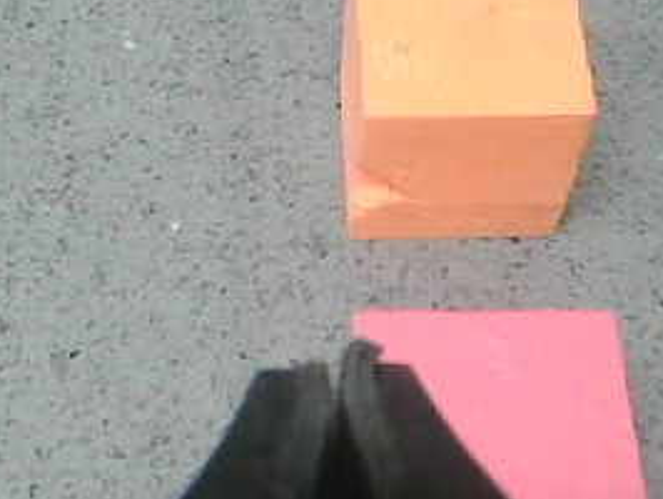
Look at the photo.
Compare the surface at [365, 410] with the surface at [591, 283]: which one is closer to the camera? -> surface at [365, 410]
what depth is the surface at [240, 435] at
Answer in cm. Round it. -> 10
Do you think the surface at [656, 11] or the surface at [559, 220] is closer to the camera? -> surface at [559, 220]
Estimate the camera's range to the surface at [235, 215]. Answer in cm. Round it. -> 35
Does the surface at [454, 248] lie beyond 60 cm of the camera? (Y/N) -> N
Compute the norm of the vector from the surface at [454, 248] to the surface at [656, 11]. Answer in cm. Round it. -> 12
